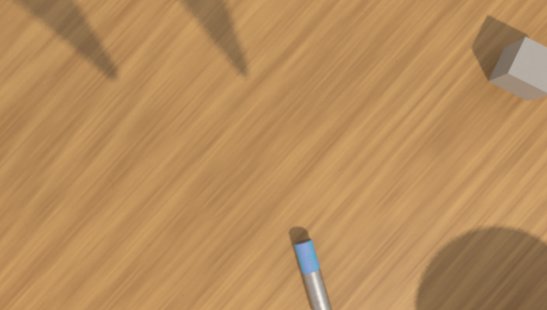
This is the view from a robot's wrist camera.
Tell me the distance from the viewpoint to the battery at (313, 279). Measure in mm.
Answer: 245
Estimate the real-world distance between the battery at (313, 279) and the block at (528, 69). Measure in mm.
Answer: 160
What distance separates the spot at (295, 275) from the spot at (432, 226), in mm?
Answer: 83
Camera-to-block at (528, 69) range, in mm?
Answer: 227
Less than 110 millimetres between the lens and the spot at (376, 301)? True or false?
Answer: false
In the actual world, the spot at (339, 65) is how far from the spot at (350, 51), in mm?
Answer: 10
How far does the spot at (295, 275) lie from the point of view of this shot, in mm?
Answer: 256
